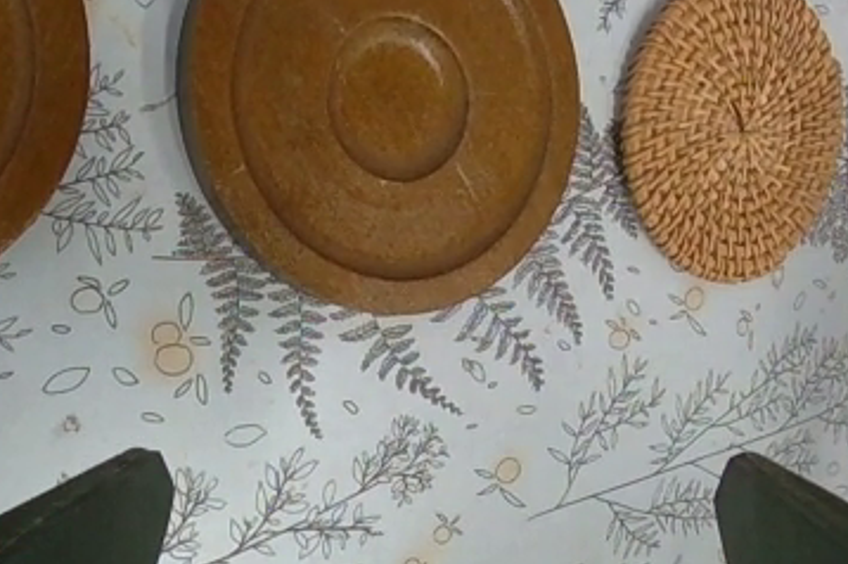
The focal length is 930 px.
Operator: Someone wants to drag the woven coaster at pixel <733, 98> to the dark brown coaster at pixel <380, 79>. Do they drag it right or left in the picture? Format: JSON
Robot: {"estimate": "left"}
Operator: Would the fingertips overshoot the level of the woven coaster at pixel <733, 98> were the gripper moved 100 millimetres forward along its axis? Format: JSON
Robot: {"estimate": false}
